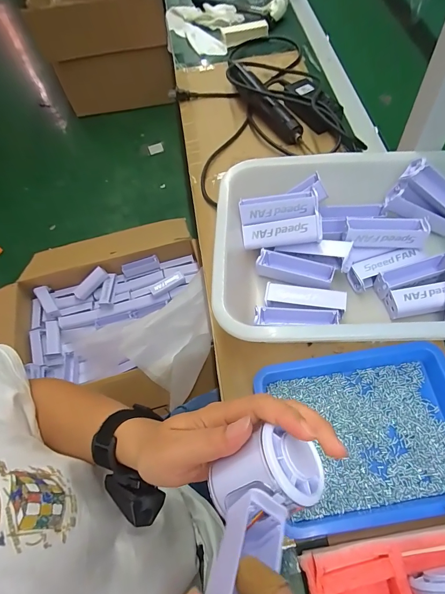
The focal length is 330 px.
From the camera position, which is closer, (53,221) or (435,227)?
(435,227)

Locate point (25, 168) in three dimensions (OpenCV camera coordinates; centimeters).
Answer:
(-103.1, -65.1, 201.8)

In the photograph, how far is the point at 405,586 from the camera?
0.708 ft

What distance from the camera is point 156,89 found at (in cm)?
197.0

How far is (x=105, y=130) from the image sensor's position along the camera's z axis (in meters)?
2.104

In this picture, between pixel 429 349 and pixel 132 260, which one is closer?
pixel 429 349

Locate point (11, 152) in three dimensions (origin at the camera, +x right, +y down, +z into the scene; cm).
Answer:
(-113.8, -75.8, 210.2)

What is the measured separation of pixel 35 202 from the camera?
183.5 cm

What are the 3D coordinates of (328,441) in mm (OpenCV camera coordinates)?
(73, 100, 204)

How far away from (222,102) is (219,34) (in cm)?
24.0

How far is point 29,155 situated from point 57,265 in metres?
1.391

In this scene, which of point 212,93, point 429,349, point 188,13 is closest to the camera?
point 429,349

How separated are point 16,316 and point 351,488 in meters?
0.986

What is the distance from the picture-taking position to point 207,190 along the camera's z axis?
0.566m

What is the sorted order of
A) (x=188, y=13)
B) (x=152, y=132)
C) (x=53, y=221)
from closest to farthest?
(x=188, y=13), (x=53, y=221), (x=152, y=132)

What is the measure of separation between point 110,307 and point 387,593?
0.878 metres

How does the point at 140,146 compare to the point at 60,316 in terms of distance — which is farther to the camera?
the point at 140,146

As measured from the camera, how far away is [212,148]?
60.9 cm

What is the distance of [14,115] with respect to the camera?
2.228 meters

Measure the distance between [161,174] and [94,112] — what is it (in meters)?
0.686

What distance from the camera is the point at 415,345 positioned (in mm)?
347

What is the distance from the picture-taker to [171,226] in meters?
1.082

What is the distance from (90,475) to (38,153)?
7.233 ft
